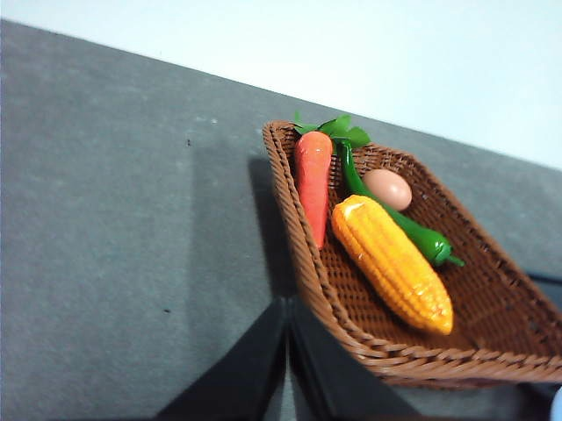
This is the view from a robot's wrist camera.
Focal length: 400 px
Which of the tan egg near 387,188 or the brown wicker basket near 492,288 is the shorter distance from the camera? brown wicker basket
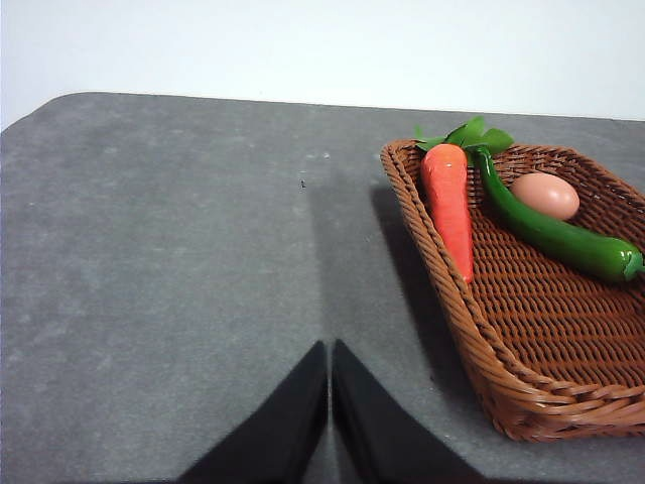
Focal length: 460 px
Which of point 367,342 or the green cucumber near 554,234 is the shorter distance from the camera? point 367,342
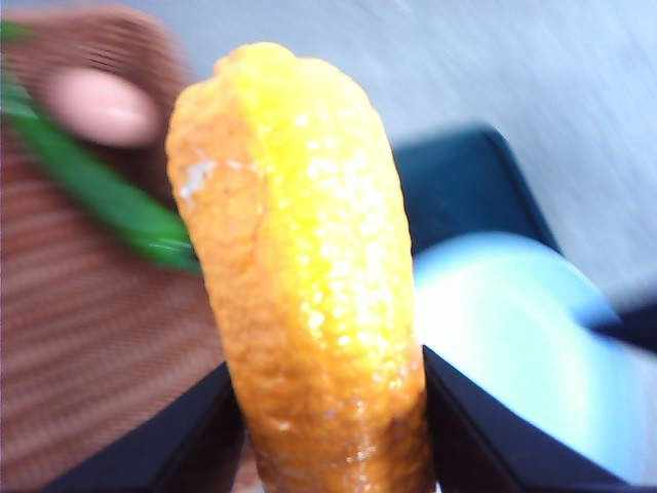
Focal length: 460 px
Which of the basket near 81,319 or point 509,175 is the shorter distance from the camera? basket near 81,319
